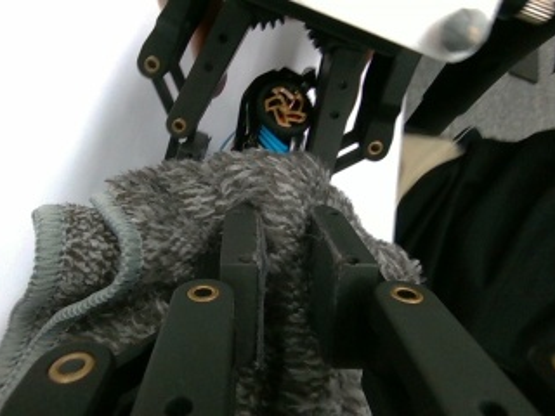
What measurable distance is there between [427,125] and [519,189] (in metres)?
0.231

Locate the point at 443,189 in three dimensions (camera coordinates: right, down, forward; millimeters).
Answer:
(147, -16, 348)

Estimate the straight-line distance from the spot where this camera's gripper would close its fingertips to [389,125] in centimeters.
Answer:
5.5

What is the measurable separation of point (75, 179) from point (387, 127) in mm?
147

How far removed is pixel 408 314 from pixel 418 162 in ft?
1.109

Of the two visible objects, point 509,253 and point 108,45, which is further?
point 509,253

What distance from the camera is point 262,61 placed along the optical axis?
0.746ft

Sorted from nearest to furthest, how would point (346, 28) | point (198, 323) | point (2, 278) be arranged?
point (198, 323)
point (346, 28)
point (2, 278)

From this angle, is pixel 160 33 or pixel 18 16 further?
pixel 18 16

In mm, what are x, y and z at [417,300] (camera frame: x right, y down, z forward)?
(25, 17, 69)

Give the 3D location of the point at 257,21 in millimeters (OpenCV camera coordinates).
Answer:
(-7, -60, 121)

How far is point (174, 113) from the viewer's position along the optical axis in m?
0.131

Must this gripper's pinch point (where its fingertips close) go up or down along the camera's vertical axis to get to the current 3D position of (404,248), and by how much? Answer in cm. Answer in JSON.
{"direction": "down", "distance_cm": 2.7}

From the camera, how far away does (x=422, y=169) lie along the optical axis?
1.229ft

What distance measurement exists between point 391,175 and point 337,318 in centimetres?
17.0

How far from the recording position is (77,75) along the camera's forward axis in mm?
194

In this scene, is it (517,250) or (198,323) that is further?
(517,250)

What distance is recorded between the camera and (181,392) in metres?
0.047

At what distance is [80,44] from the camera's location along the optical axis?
0.199 meters

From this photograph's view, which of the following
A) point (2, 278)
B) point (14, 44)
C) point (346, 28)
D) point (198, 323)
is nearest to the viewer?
point (198, 323)

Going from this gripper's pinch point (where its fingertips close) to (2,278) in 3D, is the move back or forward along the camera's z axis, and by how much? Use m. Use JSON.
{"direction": "forward", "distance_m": 0.046}

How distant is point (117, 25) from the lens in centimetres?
20.8

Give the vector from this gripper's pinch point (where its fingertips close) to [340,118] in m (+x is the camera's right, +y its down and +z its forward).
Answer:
(0.021, -0.038, 0.016)

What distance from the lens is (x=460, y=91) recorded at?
467 millimetres

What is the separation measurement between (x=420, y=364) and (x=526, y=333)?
0.860ft

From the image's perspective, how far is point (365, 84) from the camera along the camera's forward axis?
139 mm
